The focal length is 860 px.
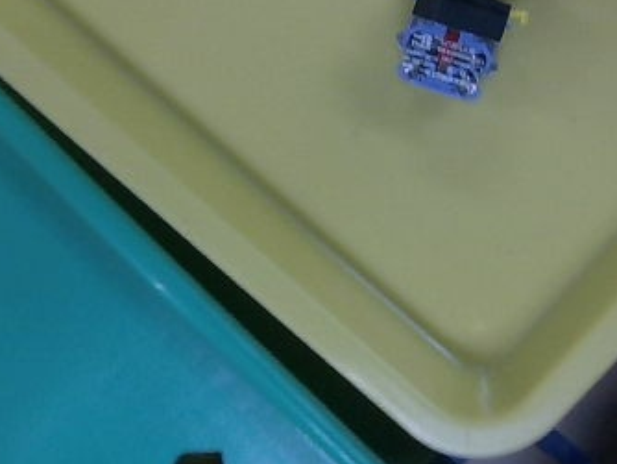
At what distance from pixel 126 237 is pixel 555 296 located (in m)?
0.158

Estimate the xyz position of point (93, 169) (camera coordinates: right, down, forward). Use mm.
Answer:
(-80, -24, 333)

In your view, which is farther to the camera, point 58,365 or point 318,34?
point 58,365

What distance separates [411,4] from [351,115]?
4.7 centimetres

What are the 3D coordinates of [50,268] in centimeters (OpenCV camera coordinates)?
(-9.9, 1.4, 35.1)

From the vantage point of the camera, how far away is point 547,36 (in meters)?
0.305

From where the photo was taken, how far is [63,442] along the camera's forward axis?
1.186 ft

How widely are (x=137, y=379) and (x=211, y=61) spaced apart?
127 millimetres

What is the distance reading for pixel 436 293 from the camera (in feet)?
1.073

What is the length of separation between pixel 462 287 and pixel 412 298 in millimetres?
19

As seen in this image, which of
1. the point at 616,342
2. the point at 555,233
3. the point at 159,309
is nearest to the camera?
the point at 616,342

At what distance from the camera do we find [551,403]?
298 mm

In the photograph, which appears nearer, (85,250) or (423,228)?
(423,228)

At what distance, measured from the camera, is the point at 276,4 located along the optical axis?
0.321 m

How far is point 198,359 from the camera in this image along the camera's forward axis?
34.6 cm

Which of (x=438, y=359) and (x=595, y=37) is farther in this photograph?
(x=438, y=359)

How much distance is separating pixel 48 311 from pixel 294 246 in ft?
0.339

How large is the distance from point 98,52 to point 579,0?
0.182 m

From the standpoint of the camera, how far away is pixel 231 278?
337 millimetres

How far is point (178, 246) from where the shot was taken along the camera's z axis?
0.339 metres

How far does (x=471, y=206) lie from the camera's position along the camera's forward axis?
0.320 meters

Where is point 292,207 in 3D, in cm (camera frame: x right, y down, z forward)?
(-0.6, -0.9, 33.1)

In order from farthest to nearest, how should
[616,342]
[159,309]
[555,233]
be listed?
[159,309] > [555,233] > [616,342]
